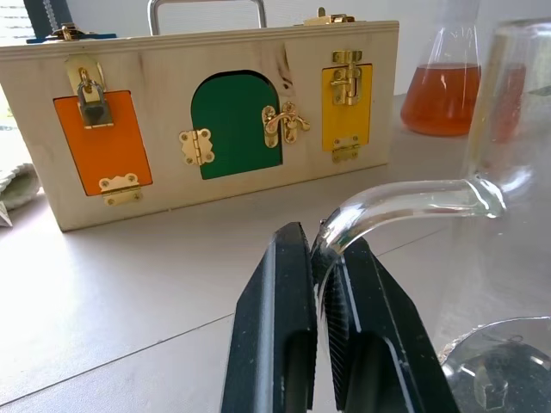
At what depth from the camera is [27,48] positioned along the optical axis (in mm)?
199

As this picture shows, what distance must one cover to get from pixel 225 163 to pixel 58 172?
0.379ft

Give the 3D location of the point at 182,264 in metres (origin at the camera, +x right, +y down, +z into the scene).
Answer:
(-0.057, 0.035, 0.210)

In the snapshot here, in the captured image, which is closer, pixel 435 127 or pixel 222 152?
pixel 222 152

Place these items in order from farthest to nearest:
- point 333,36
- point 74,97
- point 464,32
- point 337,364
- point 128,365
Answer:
point 464,32, point 333,36, point 74,97, point 128,365, point 337,364

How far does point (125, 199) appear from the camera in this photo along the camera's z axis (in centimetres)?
25.3

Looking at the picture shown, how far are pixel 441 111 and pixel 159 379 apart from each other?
38.4 centimetres

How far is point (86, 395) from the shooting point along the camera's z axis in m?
0.135

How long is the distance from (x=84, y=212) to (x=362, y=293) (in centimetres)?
23.9

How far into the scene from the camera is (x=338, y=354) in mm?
66

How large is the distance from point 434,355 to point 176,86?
229 millimetres

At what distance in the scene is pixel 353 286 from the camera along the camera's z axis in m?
0.067

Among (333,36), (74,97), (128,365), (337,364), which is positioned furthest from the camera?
(333,36)

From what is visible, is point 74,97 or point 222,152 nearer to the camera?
point 74,97

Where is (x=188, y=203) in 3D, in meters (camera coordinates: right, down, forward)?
(-0.069, -0.004, 0.271)

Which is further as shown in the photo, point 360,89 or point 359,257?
point 360,89

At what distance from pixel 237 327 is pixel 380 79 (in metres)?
0.279

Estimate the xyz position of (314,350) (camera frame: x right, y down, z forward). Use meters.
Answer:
(0.007, 0.025, 0.060)

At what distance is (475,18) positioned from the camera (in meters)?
0.355

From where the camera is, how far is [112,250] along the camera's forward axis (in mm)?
226

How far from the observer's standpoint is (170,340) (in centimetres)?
15.9

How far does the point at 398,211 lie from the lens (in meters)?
0.081

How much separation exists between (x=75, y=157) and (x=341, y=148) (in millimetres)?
210
